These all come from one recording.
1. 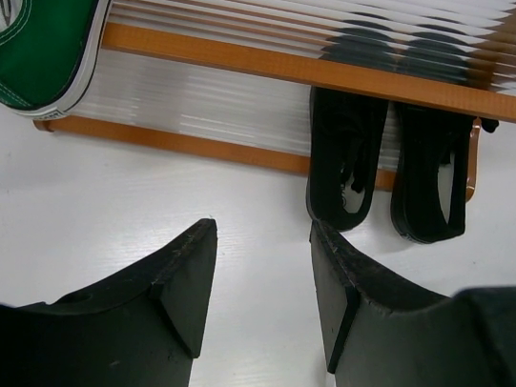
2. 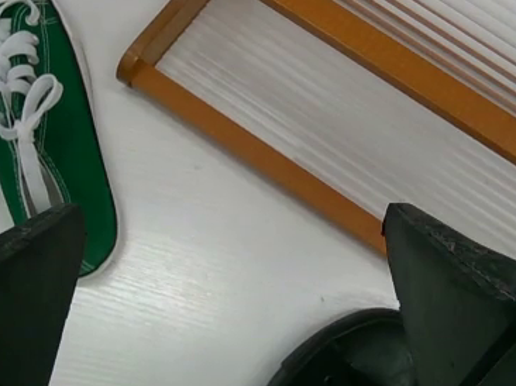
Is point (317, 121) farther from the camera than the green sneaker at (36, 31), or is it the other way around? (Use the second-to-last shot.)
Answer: point (317, 121)
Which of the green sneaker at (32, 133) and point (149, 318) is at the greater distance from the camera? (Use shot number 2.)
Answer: point (149, 318)
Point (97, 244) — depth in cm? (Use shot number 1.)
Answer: about 42.2 cm
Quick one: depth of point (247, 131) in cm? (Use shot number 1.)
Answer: about 44.1 cm
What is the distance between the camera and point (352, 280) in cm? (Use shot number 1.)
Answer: about 8.3 cm
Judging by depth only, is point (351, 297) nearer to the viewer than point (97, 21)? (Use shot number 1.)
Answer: yes
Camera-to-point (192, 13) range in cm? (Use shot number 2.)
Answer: about 43.7 cm
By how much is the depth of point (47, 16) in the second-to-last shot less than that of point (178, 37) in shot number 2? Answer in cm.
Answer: 19.6 cm
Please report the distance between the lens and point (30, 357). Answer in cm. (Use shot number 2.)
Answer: about 11.8 cm
